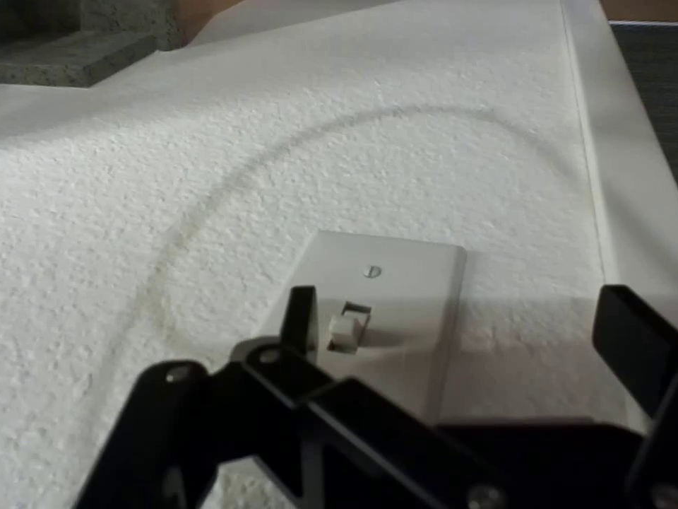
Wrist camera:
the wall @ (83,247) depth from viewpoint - 10 inches
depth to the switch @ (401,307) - 7 inches
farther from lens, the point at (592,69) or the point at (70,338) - The point at (592,69)
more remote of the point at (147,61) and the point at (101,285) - The point at (147,61)
